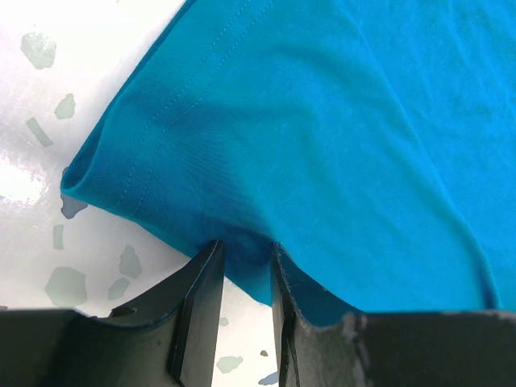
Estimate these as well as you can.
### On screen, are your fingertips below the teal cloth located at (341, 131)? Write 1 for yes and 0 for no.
1

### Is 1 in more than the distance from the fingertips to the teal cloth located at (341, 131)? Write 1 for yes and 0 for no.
0

